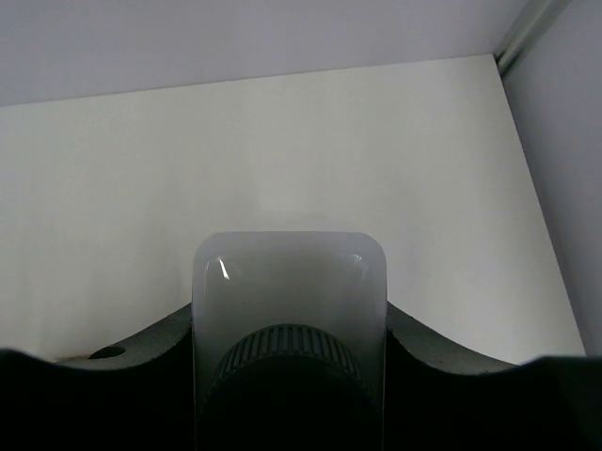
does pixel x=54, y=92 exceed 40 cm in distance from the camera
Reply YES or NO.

YES

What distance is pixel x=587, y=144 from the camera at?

approximately 44.4 cm

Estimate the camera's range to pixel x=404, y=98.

approximately 55.5 cm

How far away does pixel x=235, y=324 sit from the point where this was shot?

approximately 9.6 cm

